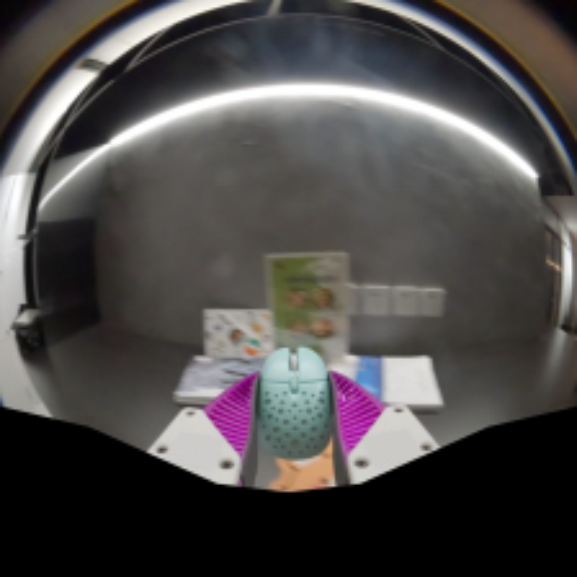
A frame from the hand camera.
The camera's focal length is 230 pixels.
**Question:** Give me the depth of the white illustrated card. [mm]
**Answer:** 670 millimeters

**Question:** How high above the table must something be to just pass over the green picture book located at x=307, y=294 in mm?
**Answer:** 313 millimeters

